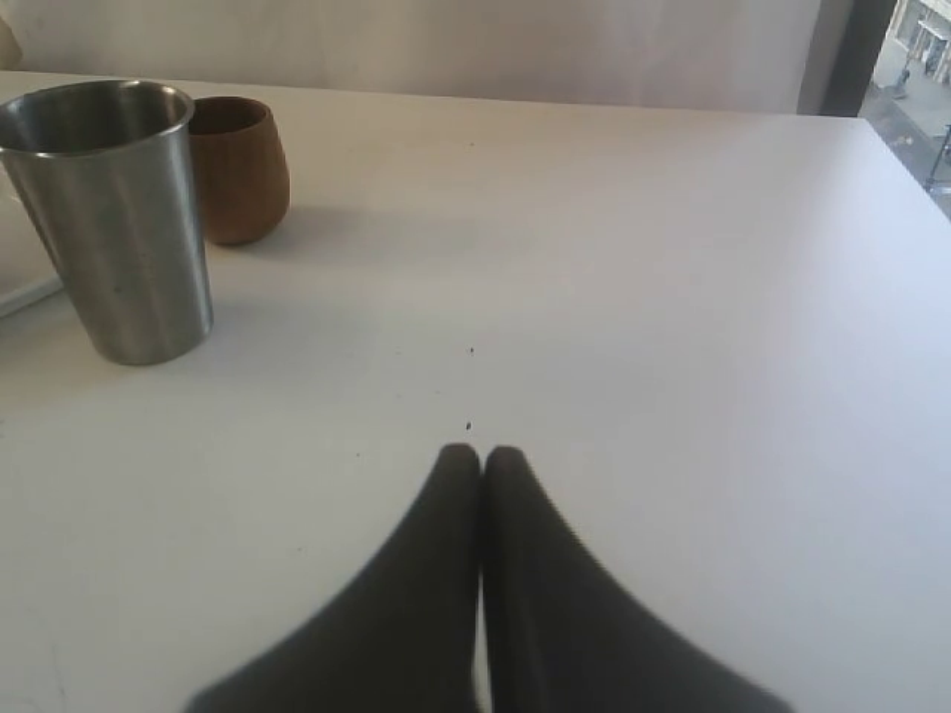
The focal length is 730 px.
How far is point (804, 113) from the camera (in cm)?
72.6
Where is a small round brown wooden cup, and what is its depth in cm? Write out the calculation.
Position in the image: (238, 167)
Endpoints: (230, 97), (251, 243)
Apparent size = √((251 - 230)² + (243 - 97)²) = 148 px
Real size ≈ 9.2 cm
Distance from the camera = focal length · real size / apparent size = 730 · 9.2 / 148 = 45.4 cm
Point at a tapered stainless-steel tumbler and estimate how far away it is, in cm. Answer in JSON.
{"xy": [112, 223], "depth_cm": 31.3}
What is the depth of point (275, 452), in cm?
32.0
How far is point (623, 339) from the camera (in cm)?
39.3
